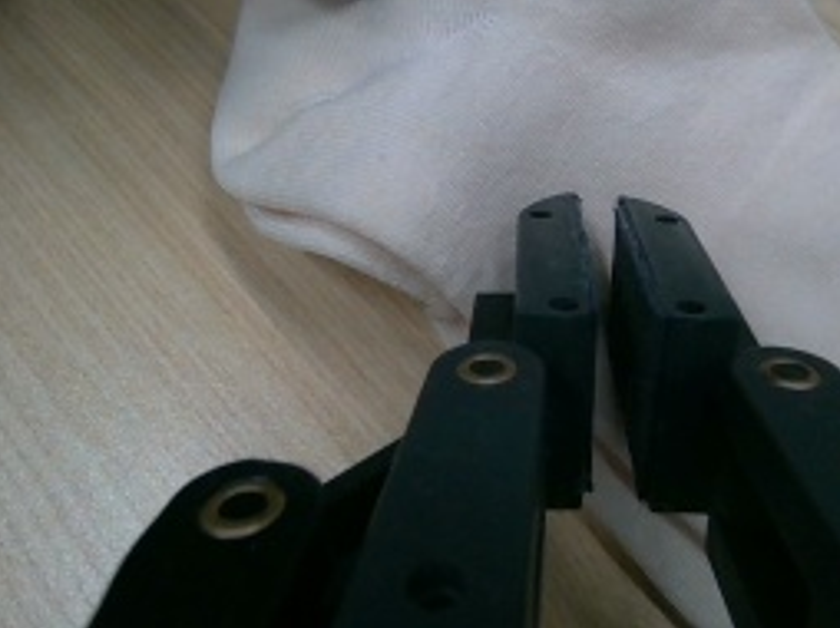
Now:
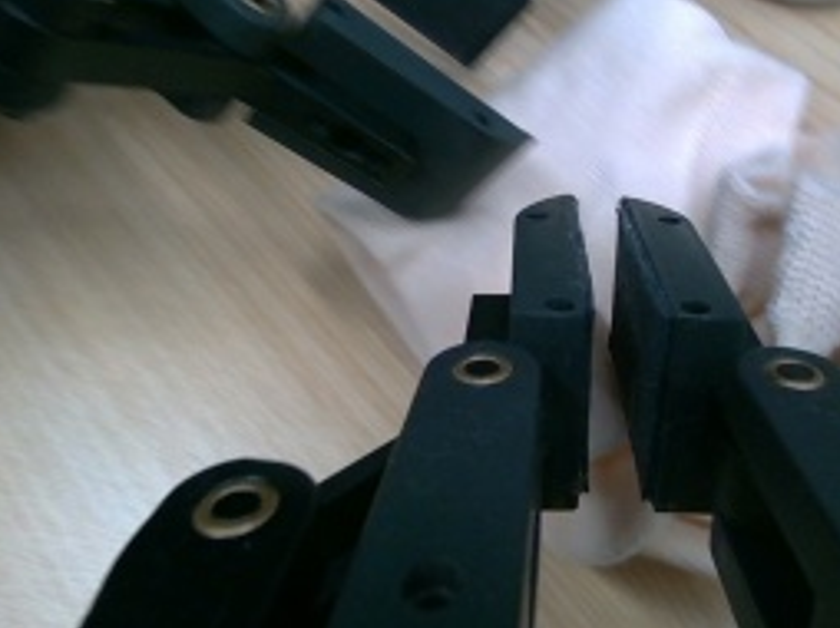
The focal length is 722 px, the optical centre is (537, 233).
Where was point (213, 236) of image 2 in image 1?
[106, 133]
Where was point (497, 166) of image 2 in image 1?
moved
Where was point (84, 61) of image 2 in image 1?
moved
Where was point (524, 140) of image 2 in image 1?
moved
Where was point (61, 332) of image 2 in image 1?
out of view
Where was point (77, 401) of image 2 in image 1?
out of view
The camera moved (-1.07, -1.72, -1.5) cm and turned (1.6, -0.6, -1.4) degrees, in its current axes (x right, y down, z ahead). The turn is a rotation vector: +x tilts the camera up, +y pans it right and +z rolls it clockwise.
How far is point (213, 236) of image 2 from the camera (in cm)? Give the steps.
In image 1: (106, 133)
Lens distortion: small
Without the rotation = (106, 133) rotated by (-1.6, 0.6, 1.4) degrees = (120, 144)
Shift in x = 120 - 213 = -93 px
Pixels from centre = 120 - 537 = -417 px
Depth = (focal length * move right - pixels from centre * move ahead) / shift = (722 * (-1.07) - (-417) * (-1.5)) / (-93) = (-772.54 - 625.5) / (-93) = -1398.04 / (-93) = 15.0 cm
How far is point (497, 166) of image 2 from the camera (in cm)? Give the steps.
In image 1: it moved, so can't triangulate
Depth by eye ~ 10.7 cm
